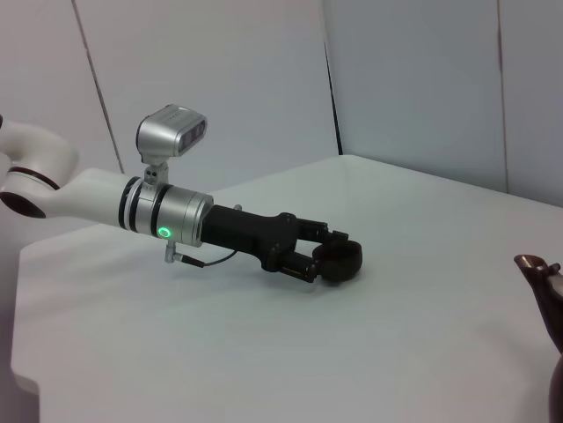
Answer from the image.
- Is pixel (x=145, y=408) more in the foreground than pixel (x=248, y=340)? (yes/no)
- yes
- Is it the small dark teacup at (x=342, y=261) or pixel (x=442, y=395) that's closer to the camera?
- pixel (x=442, y=395)
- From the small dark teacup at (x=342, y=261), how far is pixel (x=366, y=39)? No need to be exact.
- 47 cm
